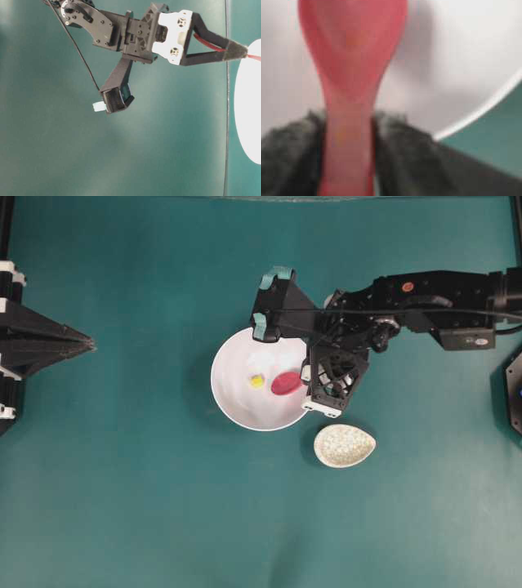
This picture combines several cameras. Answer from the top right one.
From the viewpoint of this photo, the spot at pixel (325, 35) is 182 millimeters away.
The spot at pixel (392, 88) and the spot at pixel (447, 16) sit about 32 millimeters from each other.
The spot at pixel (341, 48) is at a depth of 180 millimeters.
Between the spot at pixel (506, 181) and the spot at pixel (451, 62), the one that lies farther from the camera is the spot at pixel (451, 62).
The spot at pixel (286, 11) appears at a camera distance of 224 millimeters.
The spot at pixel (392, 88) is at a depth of 206 millimeters.
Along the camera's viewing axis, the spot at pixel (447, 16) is 209 millimeters out.
